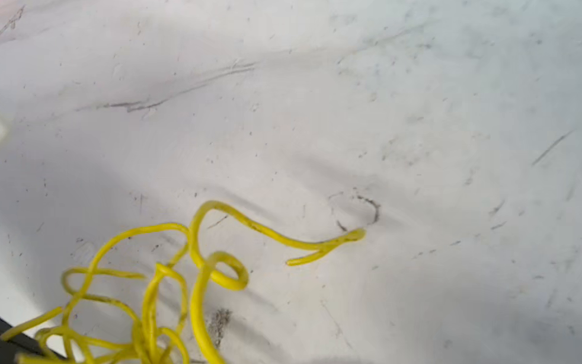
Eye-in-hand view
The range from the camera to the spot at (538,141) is 18.5 cm.
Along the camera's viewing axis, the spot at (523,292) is 16.6 cm out.
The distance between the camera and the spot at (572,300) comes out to 16.1 cm.
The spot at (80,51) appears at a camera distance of 30.5 cm.
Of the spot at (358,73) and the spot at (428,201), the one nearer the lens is the spot at (428,201).
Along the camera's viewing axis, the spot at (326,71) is 22.9 cm out.
